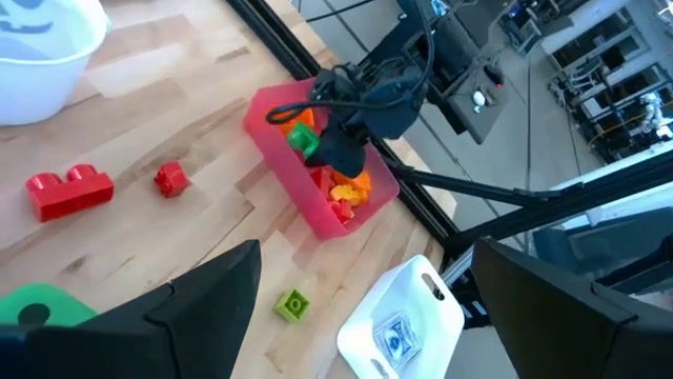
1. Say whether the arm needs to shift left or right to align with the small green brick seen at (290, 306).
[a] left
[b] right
[a]
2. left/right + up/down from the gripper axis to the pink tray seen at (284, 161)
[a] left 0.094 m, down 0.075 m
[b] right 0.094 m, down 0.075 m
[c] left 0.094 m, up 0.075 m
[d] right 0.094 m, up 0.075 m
[a]
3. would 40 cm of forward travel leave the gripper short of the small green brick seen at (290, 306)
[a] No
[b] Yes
[a]
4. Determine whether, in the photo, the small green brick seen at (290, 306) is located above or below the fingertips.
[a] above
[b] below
[b]
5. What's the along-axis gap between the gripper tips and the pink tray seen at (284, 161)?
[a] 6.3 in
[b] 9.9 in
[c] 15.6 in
[c]
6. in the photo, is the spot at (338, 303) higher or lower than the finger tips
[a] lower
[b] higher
[a]
